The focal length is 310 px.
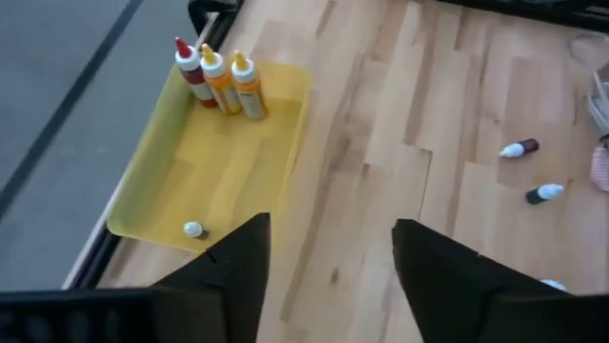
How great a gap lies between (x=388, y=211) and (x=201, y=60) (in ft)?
0.99

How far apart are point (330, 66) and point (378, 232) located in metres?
0.26

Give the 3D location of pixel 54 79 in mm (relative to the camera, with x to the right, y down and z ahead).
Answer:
(-1282, -482, 1546)

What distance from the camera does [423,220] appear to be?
39.2cm

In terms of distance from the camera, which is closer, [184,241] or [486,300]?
[486,300]

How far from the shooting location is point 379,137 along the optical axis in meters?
0.43

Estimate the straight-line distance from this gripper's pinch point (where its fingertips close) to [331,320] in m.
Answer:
0.29

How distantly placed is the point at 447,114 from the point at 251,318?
0.44m

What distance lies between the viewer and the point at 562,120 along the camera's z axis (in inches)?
17.02

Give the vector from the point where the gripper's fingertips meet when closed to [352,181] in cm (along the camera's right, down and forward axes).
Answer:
(5.1, -1.0, 30.4)

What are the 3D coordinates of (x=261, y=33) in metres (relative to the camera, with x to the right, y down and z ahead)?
(-0.076, -0.232, 0.507)

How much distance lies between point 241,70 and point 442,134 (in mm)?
285

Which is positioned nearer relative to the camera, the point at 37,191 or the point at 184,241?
the point at 184,241

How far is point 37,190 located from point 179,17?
108.4cm

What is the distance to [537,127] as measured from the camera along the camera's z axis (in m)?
0.43

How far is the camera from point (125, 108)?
1.47 meters

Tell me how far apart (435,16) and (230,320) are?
576 millimetres

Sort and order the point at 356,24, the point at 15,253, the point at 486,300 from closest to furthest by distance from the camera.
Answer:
the point at 486,300 → the point at 356,24 → the point at 15,253

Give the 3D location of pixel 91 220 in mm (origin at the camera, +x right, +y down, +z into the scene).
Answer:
(-909, 194, 1288)

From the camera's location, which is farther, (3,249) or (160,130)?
(3,249)

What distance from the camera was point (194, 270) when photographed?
0.213 ft

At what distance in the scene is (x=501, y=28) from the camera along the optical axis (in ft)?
1.61

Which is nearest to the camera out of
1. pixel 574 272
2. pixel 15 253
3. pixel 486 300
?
pixel 486 300

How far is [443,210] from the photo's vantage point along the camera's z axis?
0.40m

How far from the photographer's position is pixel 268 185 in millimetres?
416

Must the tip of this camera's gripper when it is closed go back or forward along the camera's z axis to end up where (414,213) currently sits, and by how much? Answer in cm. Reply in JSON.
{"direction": "forward", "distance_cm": 28.6}

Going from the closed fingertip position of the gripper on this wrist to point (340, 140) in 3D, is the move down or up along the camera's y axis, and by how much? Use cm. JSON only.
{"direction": "up", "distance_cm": 6.7}
